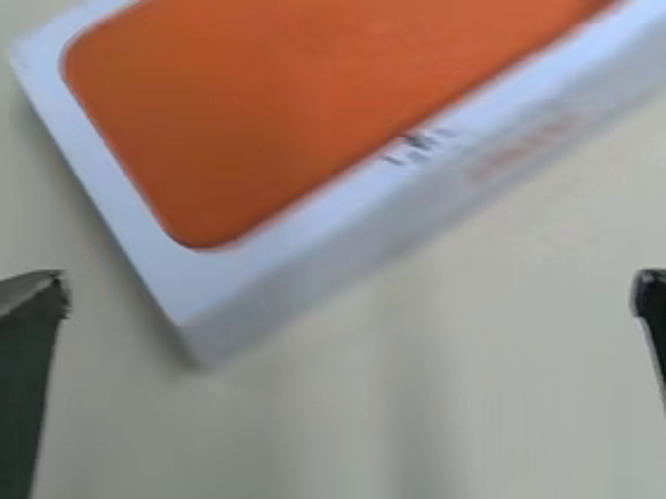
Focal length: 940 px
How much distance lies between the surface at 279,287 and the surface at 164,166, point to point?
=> ~1.4 in.
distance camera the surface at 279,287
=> ~7.4 in.
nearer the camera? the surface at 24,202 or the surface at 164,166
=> The surface at 164,166.
